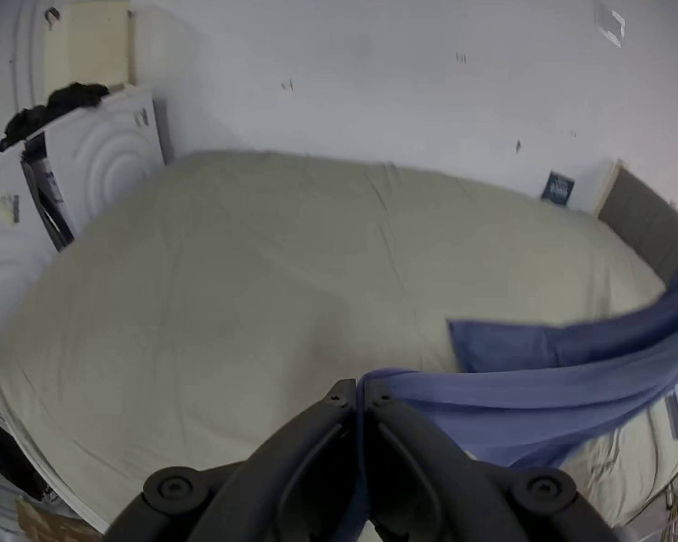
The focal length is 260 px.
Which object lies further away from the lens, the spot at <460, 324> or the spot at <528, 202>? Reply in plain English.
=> The spot at <528, 202> is deeper.
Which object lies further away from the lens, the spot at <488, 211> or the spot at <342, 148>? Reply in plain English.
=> The spot at <342, 148> is deeper.
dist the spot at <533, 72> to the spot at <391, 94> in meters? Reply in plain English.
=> Just about 0.593 m.
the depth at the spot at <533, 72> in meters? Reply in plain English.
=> The camera is 0.616 m from the spot at <533, 72>.
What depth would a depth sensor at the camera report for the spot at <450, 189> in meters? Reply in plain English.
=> Somewhere near 0.874 m.
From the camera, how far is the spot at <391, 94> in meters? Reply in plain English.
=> Approximately 0.821 m.
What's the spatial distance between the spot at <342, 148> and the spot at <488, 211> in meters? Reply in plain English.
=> It comes to 0.615 m.
